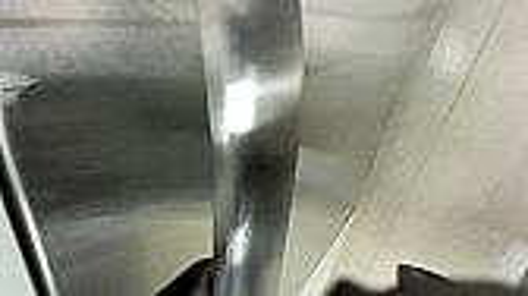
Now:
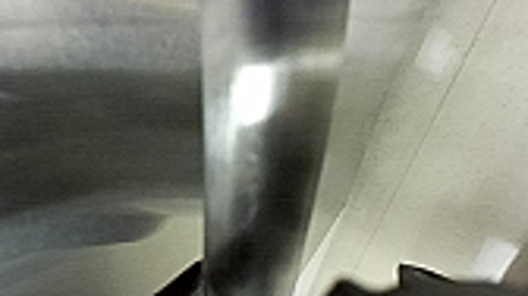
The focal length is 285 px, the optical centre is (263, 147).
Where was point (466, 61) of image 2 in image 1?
[475, 68]
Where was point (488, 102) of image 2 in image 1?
[498, 108]
